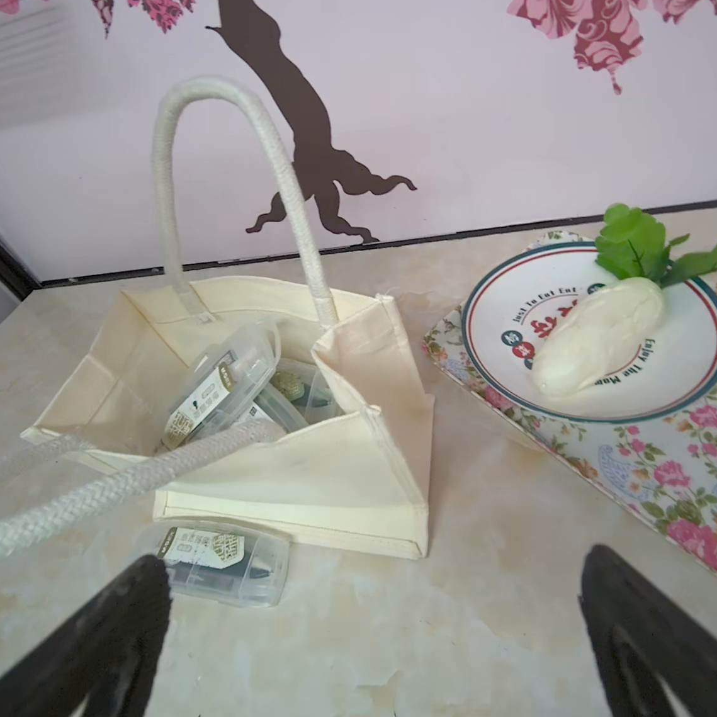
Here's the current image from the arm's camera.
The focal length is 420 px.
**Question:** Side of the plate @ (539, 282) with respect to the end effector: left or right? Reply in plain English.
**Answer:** With respect to the fingers, the plate @ (539, 282) is located on the right.

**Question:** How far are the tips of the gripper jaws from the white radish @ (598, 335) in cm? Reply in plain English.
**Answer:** The gap between the jaw tips and the white radish @ (598, 335) is about 27.7 cm.

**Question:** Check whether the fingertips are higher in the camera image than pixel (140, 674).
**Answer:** Yes.

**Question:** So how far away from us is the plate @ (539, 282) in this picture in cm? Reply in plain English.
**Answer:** Looking through the camera, the plate @ (539, 282) is about 41.8 cm away.

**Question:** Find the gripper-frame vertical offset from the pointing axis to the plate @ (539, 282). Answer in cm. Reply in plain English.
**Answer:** In the gripper's own frame, the vertical correction needed to align with the plate @ (539, 282) is 5.5 cm down.

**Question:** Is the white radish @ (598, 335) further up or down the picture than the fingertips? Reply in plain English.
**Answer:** In the picture, the white radish @ (598, 335) appears further up.

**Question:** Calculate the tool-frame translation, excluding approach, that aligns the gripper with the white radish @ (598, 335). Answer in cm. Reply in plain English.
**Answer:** To center the white radish @ (598, 335) on the tool axis, the gripper moves 16.3 cm right and 5.2 cm down.

